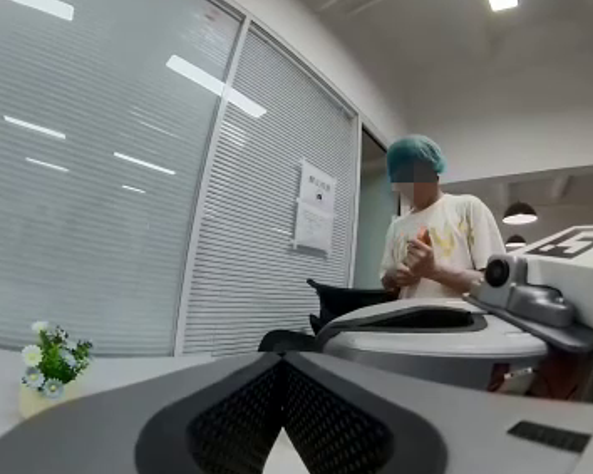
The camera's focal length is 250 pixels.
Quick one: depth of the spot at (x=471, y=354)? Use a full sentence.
As far as I can tell, the spot at (x=471, y=354) is 8.9 cm from the camera.
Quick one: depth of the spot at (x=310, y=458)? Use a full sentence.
As far as I can tell, the spot at (x=310, y=458) is 8.0 cm from the camera.
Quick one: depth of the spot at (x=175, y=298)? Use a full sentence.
As far as I can tell, the spot at (x=175, y=298) is 87.3 cm from the camera.
